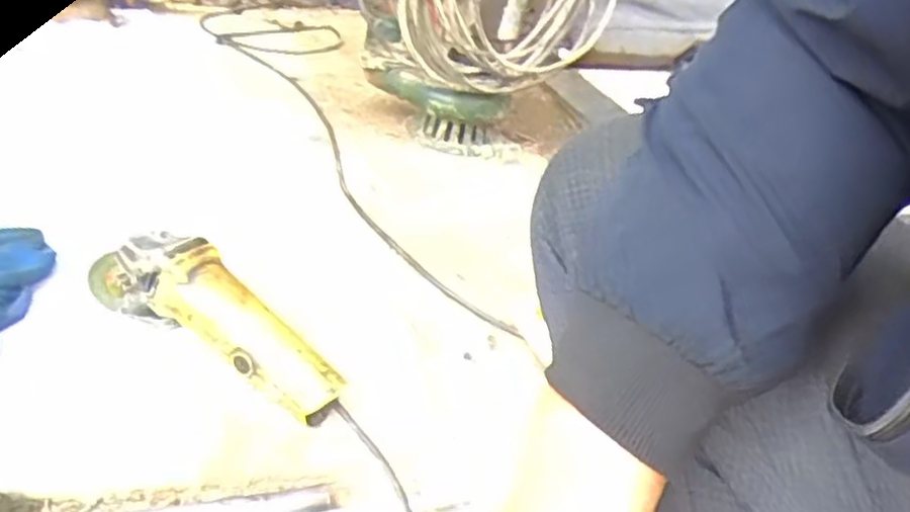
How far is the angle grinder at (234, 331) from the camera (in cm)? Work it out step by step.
Edges: (102, 255), (340, 395)
Real size: about 26.7 cm
Apparent size = sqrt((340 - 102)^2 + (395 - 255)^2) = 276 px
Focal length: about 750 px
Depth = focal length * real size / apparent size = 750 * 26.7 / 276 = 72.6 cm
